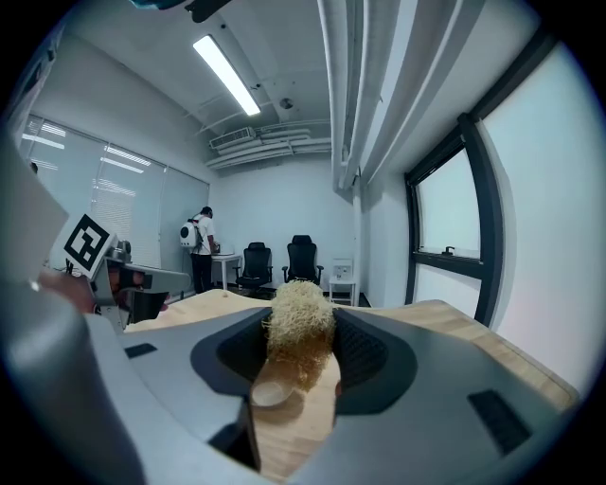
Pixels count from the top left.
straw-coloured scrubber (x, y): column 298, row 328
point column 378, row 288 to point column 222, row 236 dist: 312 cm
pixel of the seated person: no seated person visible
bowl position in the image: no bowl in this image
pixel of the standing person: column 200, row 248
